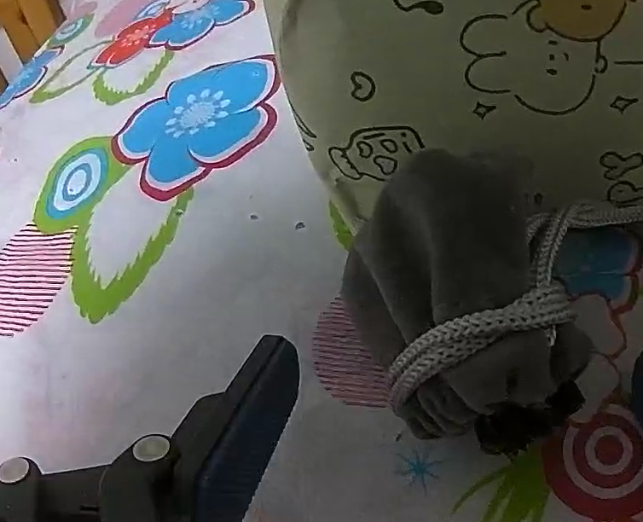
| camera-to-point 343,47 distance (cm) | 9.8 |
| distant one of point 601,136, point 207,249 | point 207,249 |
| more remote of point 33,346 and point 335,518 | point 33,346 |
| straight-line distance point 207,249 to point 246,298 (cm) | 2.8 |
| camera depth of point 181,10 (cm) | 33.2 |
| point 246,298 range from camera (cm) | 16.0 |
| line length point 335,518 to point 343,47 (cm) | 10.3 |
